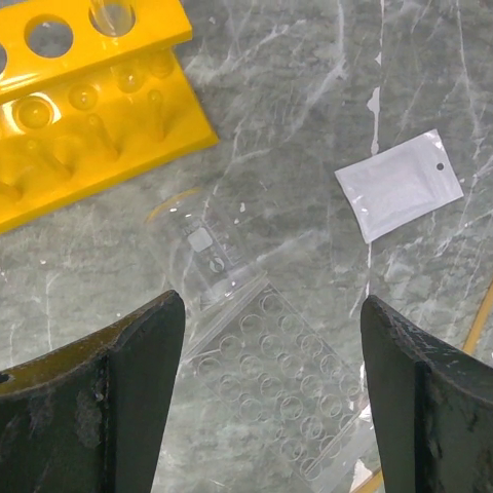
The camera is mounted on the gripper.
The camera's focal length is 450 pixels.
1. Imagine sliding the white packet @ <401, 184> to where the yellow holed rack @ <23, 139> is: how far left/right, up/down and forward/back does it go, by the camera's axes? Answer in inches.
10.1 inches left / 0.7 inches up / 2.8 inches back
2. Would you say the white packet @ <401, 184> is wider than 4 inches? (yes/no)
No
